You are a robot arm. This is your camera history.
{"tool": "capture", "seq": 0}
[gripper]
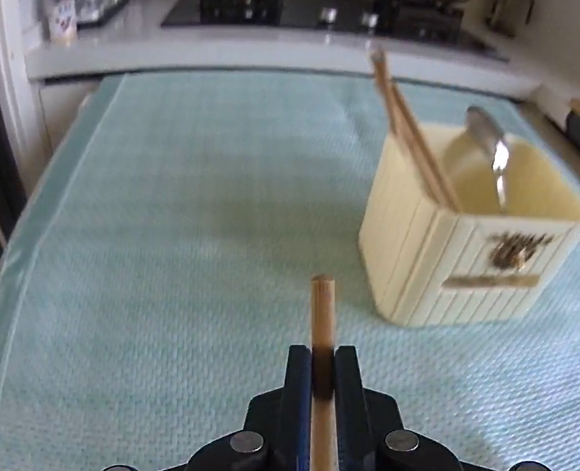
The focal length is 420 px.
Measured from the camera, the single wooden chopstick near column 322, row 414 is 11.5 cm away.
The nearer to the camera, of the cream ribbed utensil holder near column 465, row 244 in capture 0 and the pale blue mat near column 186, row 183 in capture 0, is the cream ribbed utensil holder.
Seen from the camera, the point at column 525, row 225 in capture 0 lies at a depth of 26.0 cm.
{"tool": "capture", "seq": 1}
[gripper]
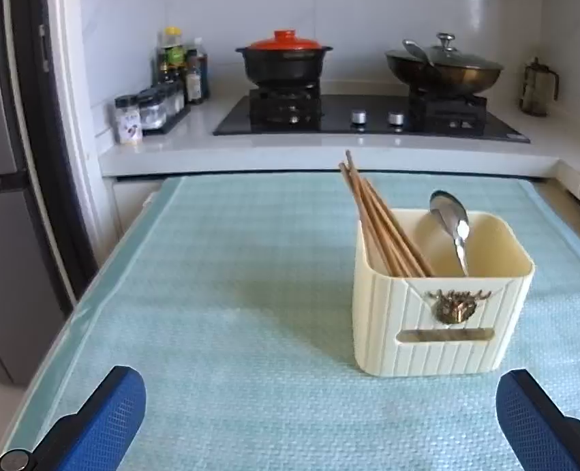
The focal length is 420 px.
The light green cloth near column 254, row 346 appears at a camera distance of 44.3 cm.
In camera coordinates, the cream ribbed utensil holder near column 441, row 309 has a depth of 34.2 cm.
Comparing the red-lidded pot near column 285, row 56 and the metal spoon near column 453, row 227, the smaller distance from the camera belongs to the metal spoon.
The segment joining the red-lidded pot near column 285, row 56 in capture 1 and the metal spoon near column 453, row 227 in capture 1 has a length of 70.8 cm.
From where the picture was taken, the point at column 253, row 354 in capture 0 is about 30.8 cm away.
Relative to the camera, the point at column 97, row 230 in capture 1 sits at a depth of 88.0 cm.
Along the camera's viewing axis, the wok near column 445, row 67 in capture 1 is 88.2 cm out.
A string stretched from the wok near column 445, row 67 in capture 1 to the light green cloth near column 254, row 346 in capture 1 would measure 78.5 cm.
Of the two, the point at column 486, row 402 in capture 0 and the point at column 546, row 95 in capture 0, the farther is the point at column 546, row 95 in capture 0.
